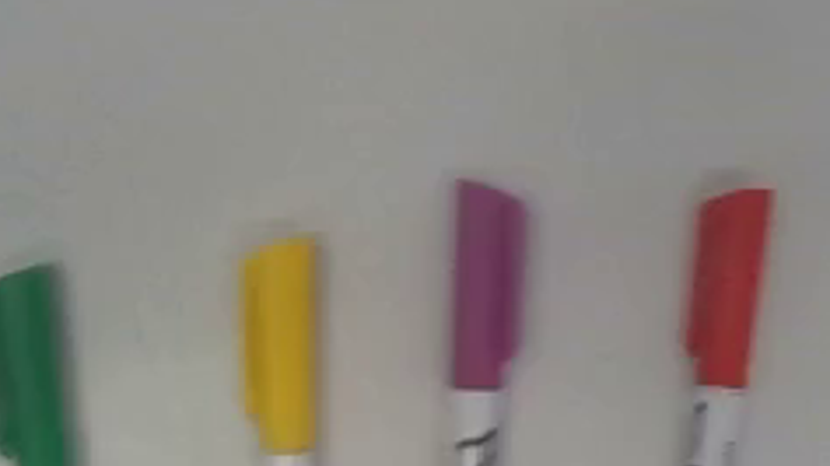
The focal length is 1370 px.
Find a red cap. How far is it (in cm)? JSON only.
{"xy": [733, 218], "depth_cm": 28.1}
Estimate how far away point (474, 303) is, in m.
0.271
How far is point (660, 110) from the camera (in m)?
0.283
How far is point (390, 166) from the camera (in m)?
0.273
